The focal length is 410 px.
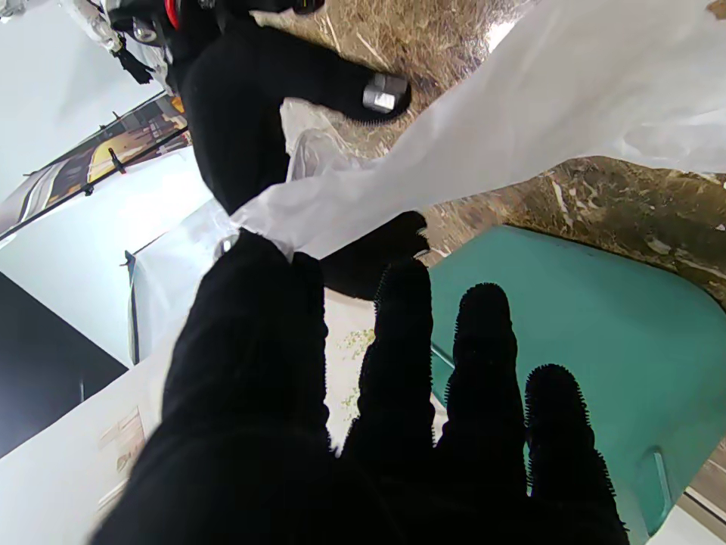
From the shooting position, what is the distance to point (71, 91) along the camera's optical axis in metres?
2.387

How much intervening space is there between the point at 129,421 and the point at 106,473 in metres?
0.128

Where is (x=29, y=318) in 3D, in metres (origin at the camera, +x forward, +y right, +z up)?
(2.777, -2.270, -0.312)

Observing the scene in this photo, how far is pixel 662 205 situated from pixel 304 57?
0.221 meters

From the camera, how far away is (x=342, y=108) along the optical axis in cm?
15.8

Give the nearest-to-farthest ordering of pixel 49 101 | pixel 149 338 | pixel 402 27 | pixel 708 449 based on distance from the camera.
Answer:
pixel 708 449, pixel 402 27, pixel 149 338, pixel 49 101

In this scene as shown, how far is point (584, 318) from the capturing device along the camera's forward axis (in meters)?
0.256

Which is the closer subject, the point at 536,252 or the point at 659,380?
the point at 659,380

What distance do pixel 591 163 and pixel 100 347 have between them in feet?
11.246

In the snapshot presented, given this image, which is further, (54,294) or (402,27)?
(54,294)

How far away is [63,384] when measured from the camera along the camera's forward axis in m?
2.795

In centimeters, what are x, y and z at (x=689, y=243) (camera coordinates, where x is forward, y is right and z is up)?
(24.5, 19.4, 1.7)

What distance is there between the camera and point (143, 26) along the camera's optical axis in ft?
0.676

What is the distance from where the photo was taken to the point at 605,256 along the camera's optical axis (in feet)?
0.964

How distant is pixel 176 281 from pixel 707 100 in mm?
2274

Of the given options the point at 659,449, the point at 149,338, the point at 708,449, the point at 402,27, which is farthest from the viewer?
the point at 149,338

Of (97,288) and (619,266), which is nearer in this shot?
(619,266)

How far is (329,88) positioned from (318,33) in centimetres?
35.7

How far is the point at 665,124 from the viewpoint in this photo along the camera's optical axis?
0.205m

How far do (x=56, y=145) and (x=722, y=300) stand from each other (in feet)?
10.422

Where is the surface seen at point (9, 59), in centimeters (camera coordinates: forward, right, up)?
(225.3, -194.8, 117.0)

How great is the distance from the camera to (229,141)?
0.614 feet

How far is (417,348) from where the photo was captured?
0.117m
